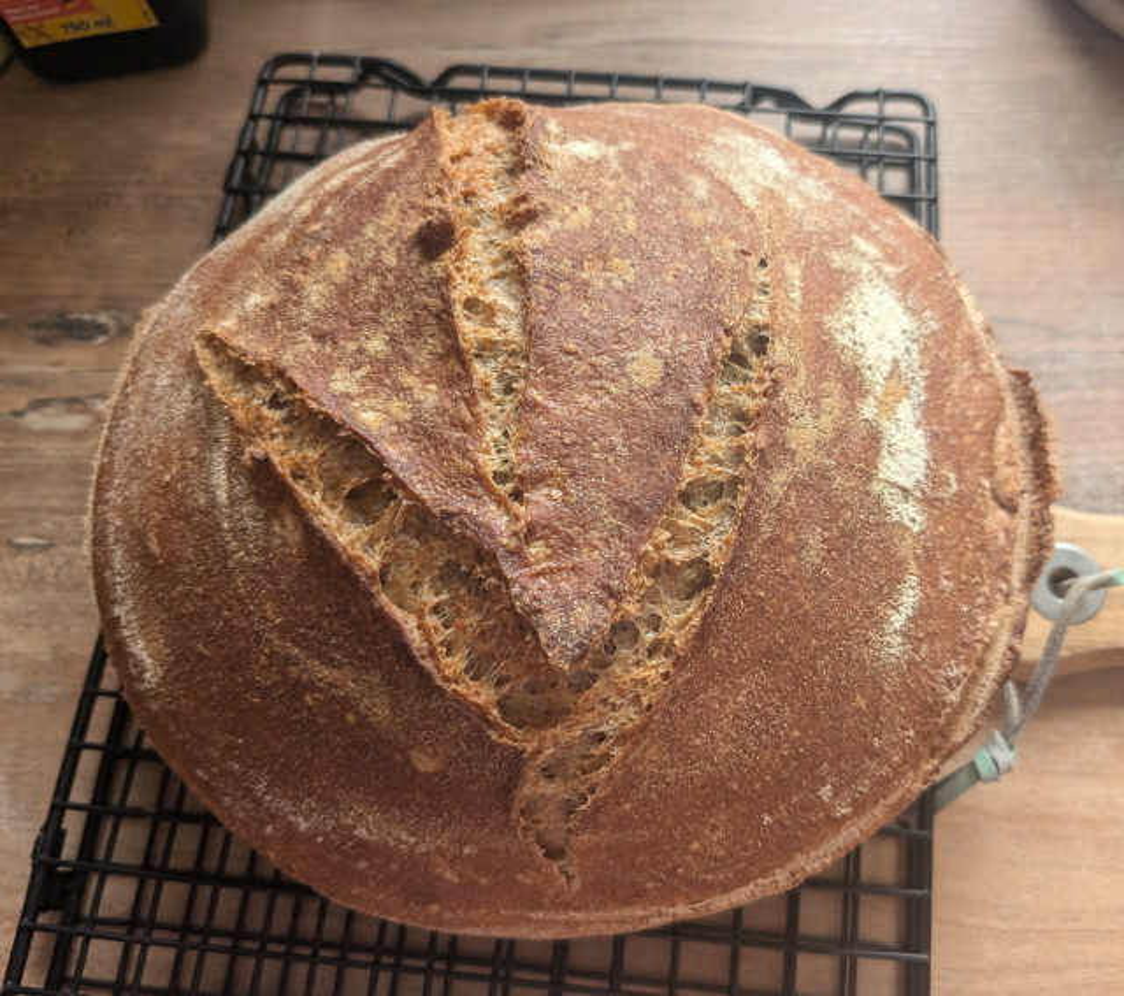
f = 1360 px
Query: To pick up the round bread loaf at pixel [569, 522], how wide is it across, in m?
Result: 0.250 metres.
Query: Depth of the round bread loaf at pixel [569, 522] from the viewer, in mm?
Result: 335 millimetres.
